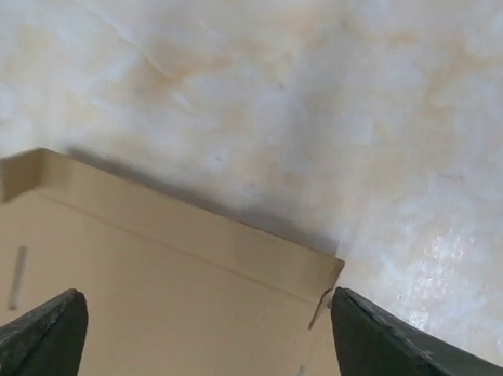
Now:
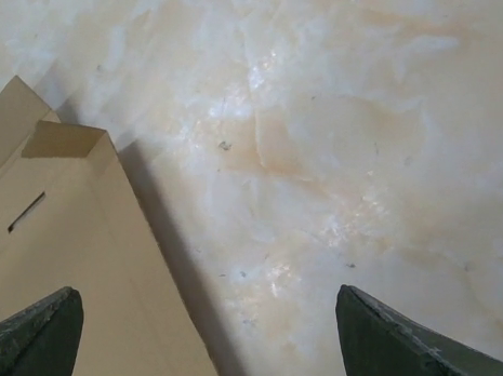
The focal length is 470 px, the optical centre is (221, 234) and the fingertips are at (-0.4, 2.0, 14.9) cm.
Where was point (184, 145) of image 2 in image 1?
[109, 115]
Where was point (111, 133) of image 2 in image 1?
[48, 147]
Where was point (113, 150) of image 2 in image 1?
[62, 157]
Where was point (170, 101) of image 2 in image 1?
[75, 95]
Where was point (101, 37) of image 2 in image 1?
out of view
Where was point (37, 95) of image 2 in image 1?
out of view
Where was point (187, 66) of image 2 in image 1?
[69, 63]
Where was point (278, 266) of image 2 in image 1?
[238, 132]
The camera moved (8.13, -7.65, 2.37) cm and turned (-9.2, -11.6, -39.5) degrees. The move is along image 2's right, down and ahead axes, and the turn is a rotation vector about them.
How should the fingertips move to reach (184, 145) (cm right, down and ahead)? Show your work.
Same point in image 1: (109, 115)
Lens distortion: small
Without the rotation = (109, 115) rotated by (9.2, 11.6, 39.5) degrees = (327, 22)
Shift in x = 327 − 184 = 143 px
Pixels from centre = 327 − 221 = 106 px
Depth = (focal length × move right − pixels from centre × move ahead) ÷ shift = (470 × 8.13 − 106 × 2.37) ÷ 143 = (3821.1 − 251.22) ÷ 143 = 3569.88 ÷ 143 = 25.0 cm
Right of the camera = (x − centre x) × depth ÷ focal length = (184 − 221) × 25.0 ÷ 470 = -2.0 cm
Down from the camera = (y − centre y) × depth ÷ focal length = (145 − 234) × 25.0 ÷ 470 = -4.7 cm
From the fingertips = (right, down, depth) − fingertips = (-2.0, -4.7, 25.0) − (-0.4, 2.0, 14.9) = (-1.6, -6.7, 10.1) cm
Between the fingers? no
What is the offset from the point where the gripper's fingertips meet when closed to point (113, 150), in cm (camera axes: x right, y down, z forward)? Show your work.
Same point in image 1: (62, 157)
Lens distortion: small
Without the rotation = (62, 157) rotated by (9.2, 11.6, 39.5) degrees = (261, 31)
Shift in x = 261 − 113 = 148 px
Pixels from centre = 261 − 221 = 40 px
Depth = (focal length × move right − pixels from centre × move ahead) ÷ shift = (470 × 8.13 − 40 × 2.37) ÷ 148 = (3821.1 − 94.8) ÷ 148 = 3726.3 ÷ 148 = 25.2 cm
Right of the camera = (x − centre x) × depth ÷ focal length = (113 − 221) × 25.2 ÷ 470 = -5.8 cm
Down from the camera = (y − centre y) × depth ÷ focal length = (150 − 234) × 25.2 ÷ 470 = -4.5 cm
From the fingertips = (right, down, depth) − fingertips = (-5.8, -4.5, 25.2) − (-0.4, 2.0, 14.9) = (-5.4, -6.5, 10.3) cm
Between the fingers? no
